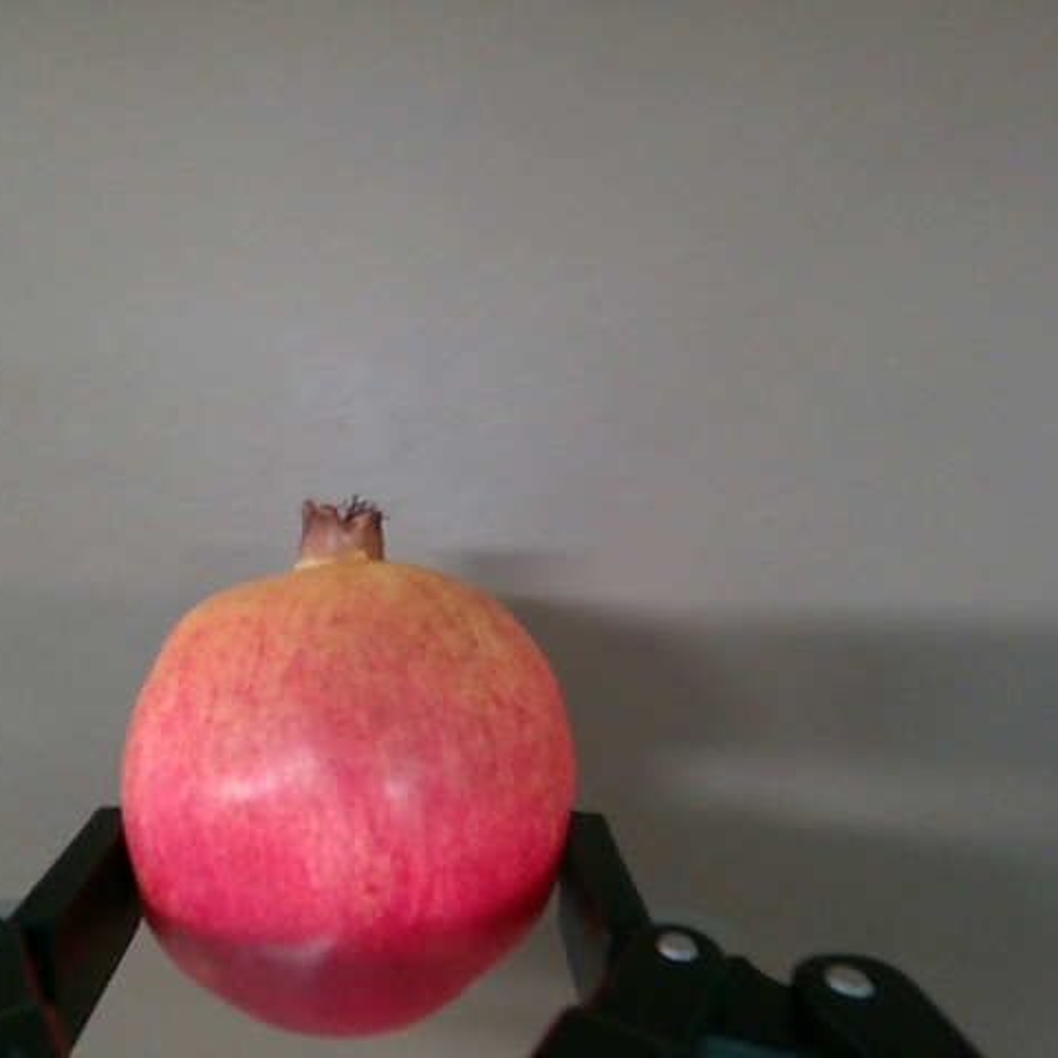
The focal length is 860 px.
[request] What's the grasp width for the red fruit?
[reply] To fit around the red fruit, the fingers should spread 7.3 centimetres.
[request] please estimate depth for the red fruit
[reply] The photo places the red fruit at a depth of 11.5 centimetres.
